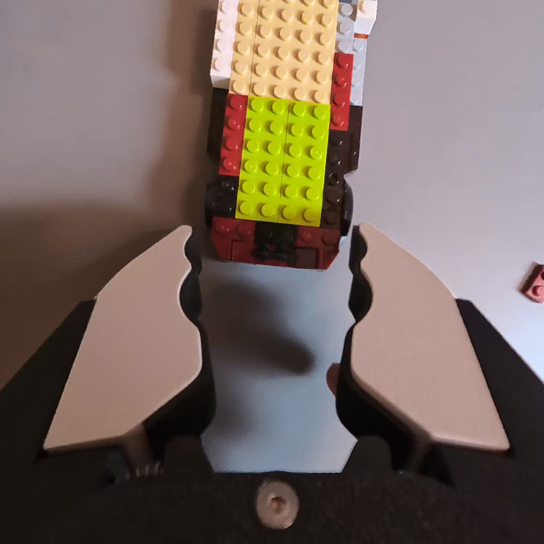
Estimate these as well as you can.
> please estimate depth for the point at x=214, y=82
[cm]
Roughly 14.3cm.
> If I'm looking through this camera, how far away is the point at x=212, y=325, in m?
Roughly 0.157m.
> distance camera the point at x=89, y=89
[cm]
Roughly 15.5cm.
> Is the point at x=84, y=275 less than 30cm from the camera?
Yep.
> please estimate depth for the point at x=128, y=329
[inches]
Roughly 3.3in.
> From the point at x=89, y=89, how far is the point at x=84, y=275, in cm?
Roughly 8.2cm.
